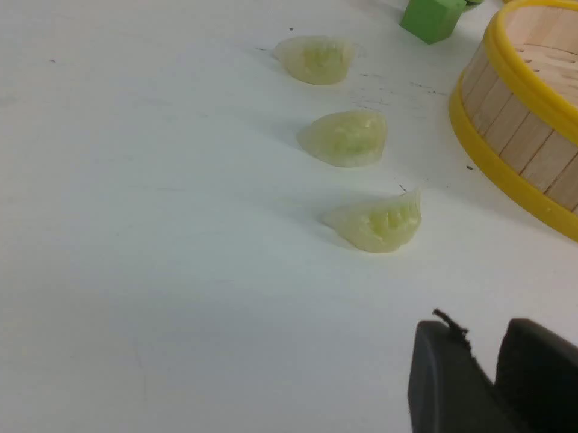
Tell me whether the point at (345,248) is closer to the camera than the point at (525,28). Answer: yes
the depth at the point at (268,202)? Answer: roughly 288 millimetres
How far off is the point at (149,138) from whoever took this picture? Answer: roughly 299 millimetres
